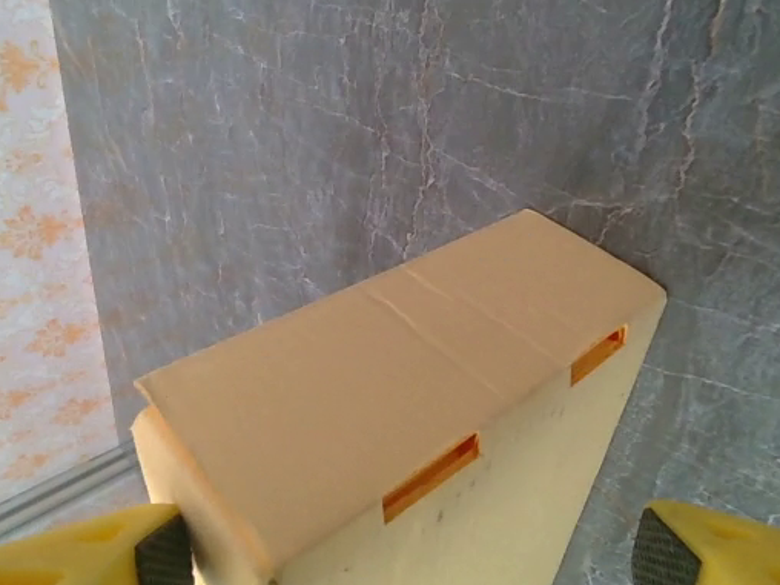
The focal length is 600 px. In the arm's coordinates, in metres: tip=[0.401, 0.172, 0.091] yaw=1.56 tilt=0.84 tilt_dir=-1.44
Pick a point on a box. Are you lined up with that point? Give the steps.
Box: at (375, 399)
Going straight down, the gripper lands at: (413, 527)
Offset right in the image ≈ -0.012 m
Offset up in the image ≈ 0.017 m
Image right, in the arm's axes = (cos(yaw), sin(yaw)) = (cos(1.56), sin(1.56)) = (0.011, 1.000)
Image up, in the arm's axes = (-sin(yaw), cos(yaw)) = (-1.000, 0.011)
Move = offset right · image right + offset up · image up = -0.012 · (0.011, 1.000) + 0.017 · (-1.000, 0.011) = (-0.017, -0.012) m
New position = tip + move = (0.401, 0.172) + (-0.017, -0.012) = (0.384, 0.160) m
Distance to move = √((-0.017)² + (-0.012)²) = 0.021 m
Lined up (within 0.02 m)? 0.021 ≥ 0.02, so no
